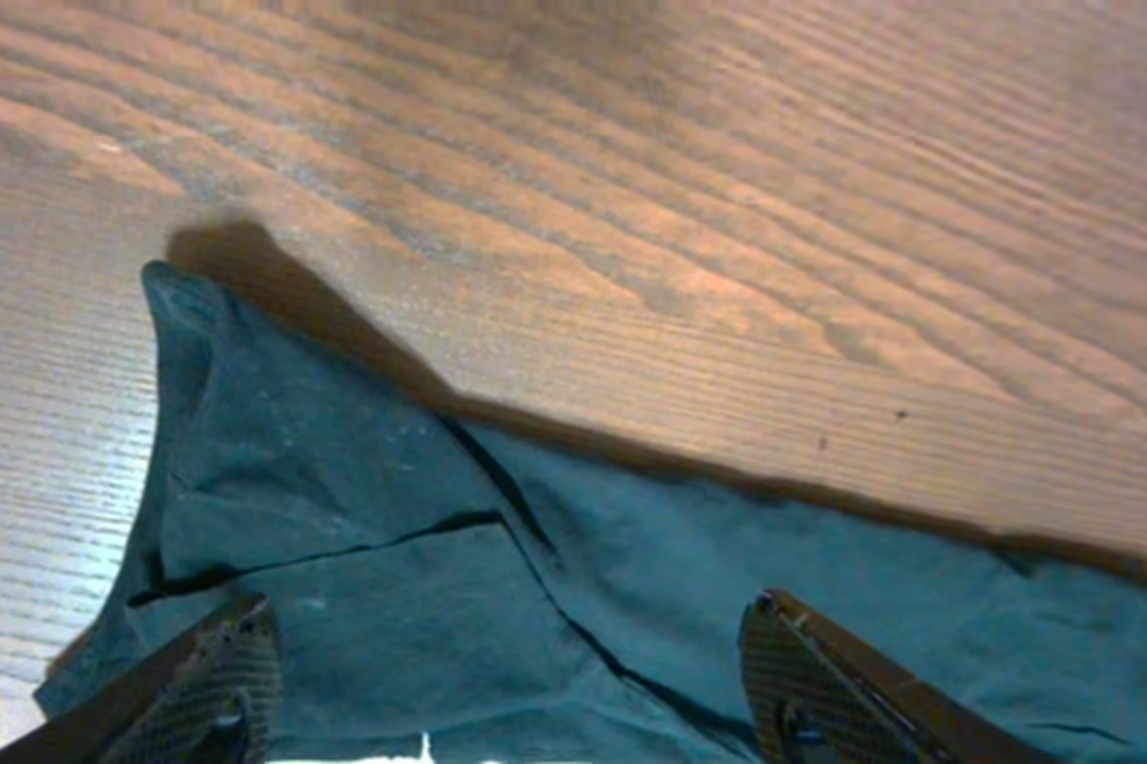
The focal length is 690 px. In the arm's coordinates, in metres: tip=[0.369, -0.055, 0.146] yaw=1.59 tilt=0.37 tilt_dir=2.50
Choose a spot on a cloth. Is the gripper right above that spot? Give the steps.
Cloth: at (379, 529)
Where the gripper would land: (412, 421)
Error right in the picture ≈ -0.011 m
Error up in the picture ≈ -0.036 m
Picture right, in the arm's axes = (cos(yaw), sin(yaw)) = (cos(1.59), sin(1.59)) = (-0.019, 1.000)
Picture up, in the arm's axes = (-sin(yaw), cos(yaw)) = (-1.000, -0.019)
Move = error right · picture right + error up · picture up = -0.011 · (-0.019, 1.000) + (-0.036) · (-1.000, -0.019) = (0.036, -0.010) m
Goal = tip + move = (0.369, -0.055) + (0.036, -0.010) = (0.405, -0.065) m
Length of the move = √(0.036² + (-0.010)²) = 0.037 m
Lined up (within 0.02 m)? 0.037 ≥ 0.02, so no
